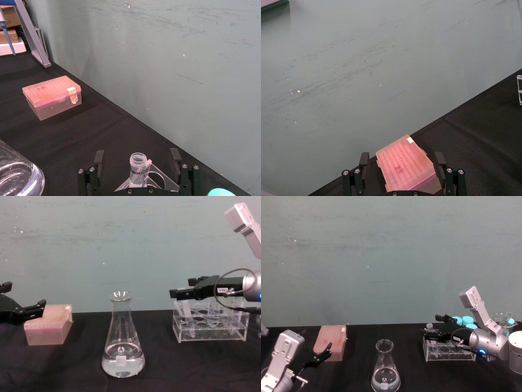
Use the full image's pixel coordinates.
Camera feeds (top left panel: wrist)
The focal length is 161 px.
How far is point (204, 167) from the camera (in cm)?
30.2
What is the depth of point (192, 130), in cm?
72.8
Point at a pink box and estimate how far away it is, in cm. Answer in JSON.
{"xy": [52, 97], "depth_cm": 36.5}
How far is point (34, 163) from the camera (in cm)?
29.2
